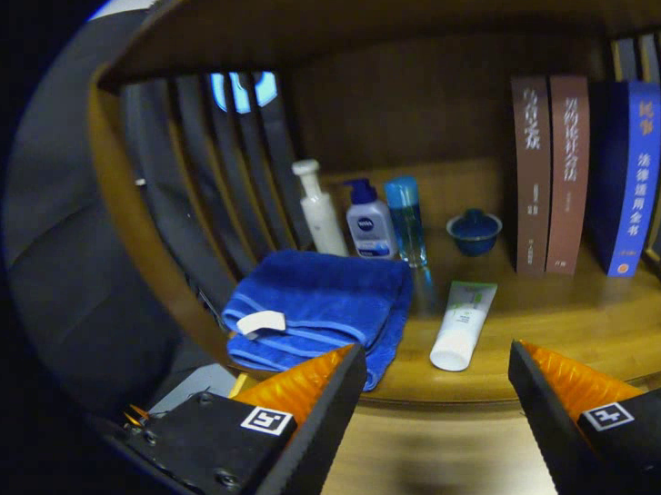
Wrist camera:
The spot at pixel (x=381, y=206) lies at roughly 0.393 meters from the camera.
Between the spot at pixel (x=451, y=247) and the spot at pixel (x=609, y=222), the one closer to the camera is the spot at pixel (x=609, y=222).
The distance from the camera to the spot at pixel (x=296, y=413) is 0.089 meters.
The distance between the camera and the spot at pixel (x=255, y=372) comes out to 0.303 meters.
By my estimate, the spot at pixel (x=492, y=327) is 0.259 meters from the camera.
